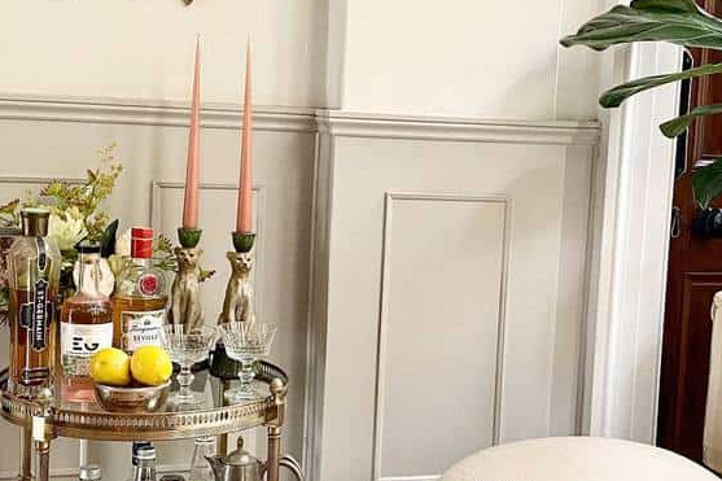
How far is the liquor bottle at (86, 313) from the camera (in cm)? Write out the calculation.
Opposite edges: (86, 244), (86, 399)
Actual size ≈ 24.7 cm
Size in pixels = 399 - 244 = 155 px
Focal length ≈ 1170 px
Depth = focal length * actual size / size in pixels = 1170 * 24.7 / 155 = 186.4 cm
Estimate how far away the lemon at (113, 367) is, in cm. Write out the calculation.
Opposite edges: (90, 367), (130, 367)
Actual size ≈ 6.2 cm
Size in pixels = 130 - 90 = 40 px
Depth = focal length * actual size / size in pixels = 1170 * 6.2 / 40 = 181.3 cm
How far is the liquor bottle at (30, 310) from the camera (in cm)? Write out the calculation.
Opposite edges: (34, 208), (34, 388)
Actual size ≈ 28.5 cm
Size in pixels = 388 - 208 = 180 px
Depth = focal length * actual size / size in pixels = 1170 * 28.5 / 180 = 185.2 cm
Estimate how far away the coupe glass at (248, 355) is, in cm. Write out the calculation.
Opposite edges: (236, 321), (241, 403)
Actual size ≈ 13.7 cm
Size in pixels = sqrt((241 - 236)^2 + (403 - 321)^2) = 82 px
Depth = focal length * actual size / size in pixels = 1170 * 13.7 / 82 = 195.5 cm
